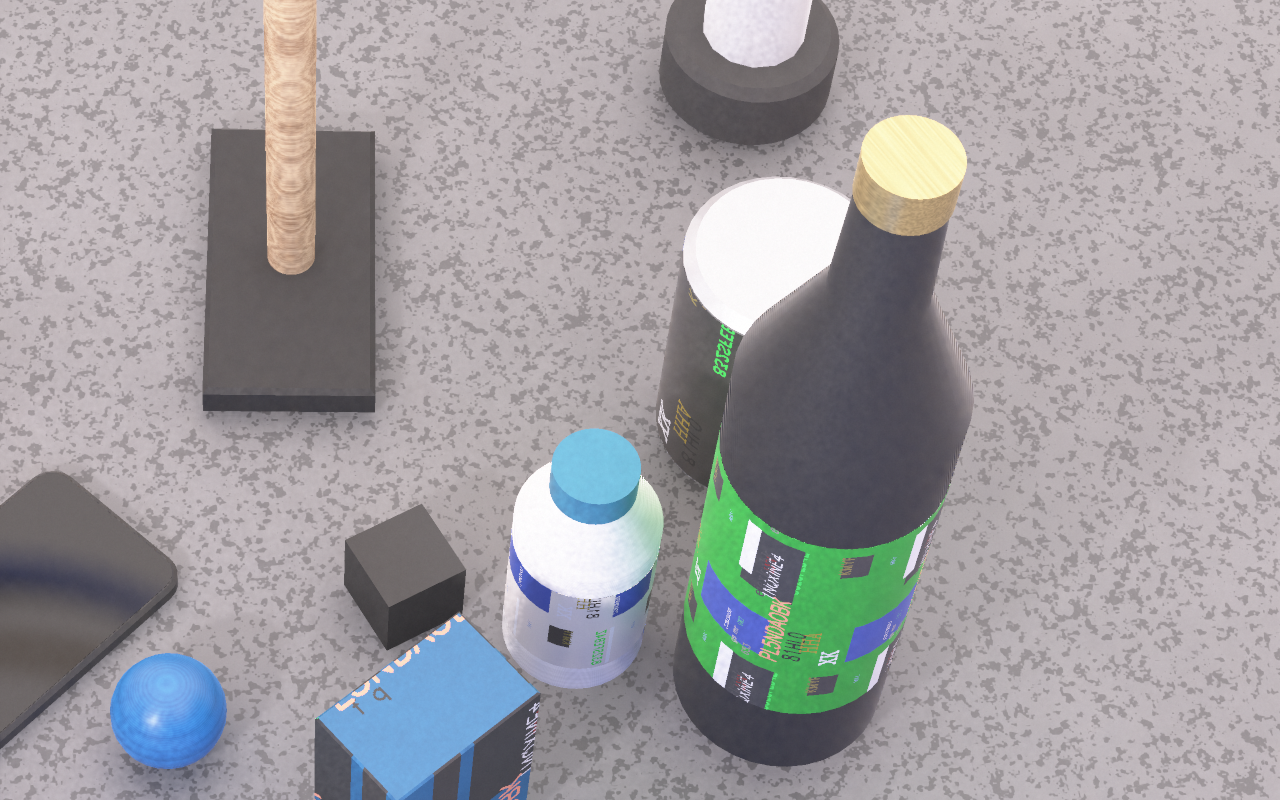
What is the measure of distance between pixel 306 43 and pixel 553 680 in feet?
0.792

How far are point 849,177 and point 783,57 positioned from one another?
0.186 ft

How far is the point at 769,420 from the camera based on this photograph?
939 mm

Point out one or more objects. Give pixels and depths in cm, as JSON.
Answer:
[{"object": "cube", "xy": [404, 576], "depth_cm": 108.5}]

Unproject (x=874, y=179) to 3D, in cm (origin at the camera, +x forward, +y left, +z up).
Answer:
(85.8, -6.5, 6.1)

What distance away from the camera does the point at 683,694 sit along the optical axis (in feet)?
3.596

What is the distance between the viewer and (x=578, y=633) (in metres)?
1.069

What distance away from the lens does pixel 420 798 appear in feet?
3.210

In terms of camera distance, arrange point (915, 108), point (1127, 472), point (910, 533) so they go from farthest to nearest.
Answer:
point (915, 108)
point (1127, 472)
point (910, 533)

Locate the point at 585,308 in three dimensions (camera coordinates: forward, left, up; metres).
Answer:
(1.195, 0.021, 0.036)

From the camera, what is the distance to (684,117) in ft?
4.084

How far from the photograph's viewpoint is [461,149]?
1233 mm

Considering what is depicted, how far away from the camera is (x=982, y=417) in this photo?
1.184 metres

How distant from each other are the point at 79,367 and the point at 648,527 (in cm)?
24.8

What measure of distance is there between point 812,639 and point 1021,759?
128 mm

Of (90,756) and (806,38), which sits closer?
(90,756)

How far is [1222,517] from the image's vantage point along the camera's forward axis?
116.8 centimetres

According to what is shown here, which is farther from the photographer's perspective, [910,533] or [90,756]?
[90,756]
